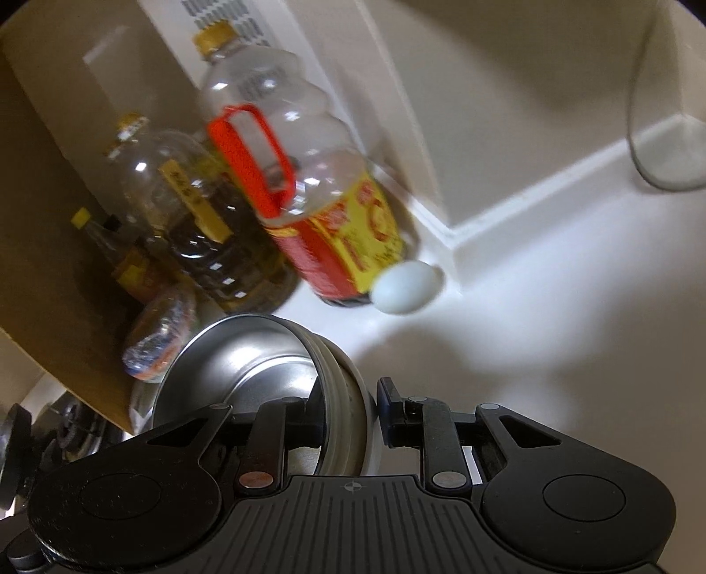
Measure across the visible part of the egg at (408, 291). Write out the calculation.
Real span ~ 4.6 cm
Opposite edges: (396, 264), (418, 310)
Span in pixels = sqrt((418 - 396)**2 + (310 - 264)**2) = 51 px
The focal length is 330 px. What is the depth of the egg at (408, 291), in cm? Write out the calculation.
Distance = focal length * real span / span in pixels = 330 * 4.6 / 51 = 29.8 cm
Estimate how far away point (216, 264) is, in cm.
34.3
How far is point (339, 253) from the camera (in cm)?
28.4
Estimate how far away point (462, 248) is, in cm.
26.6
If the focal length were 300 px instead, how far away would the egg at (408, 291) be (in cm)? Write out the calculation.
Distance = focal length * real span / span in pixels = 300 * 4.6 / 51 = 27.1 cm
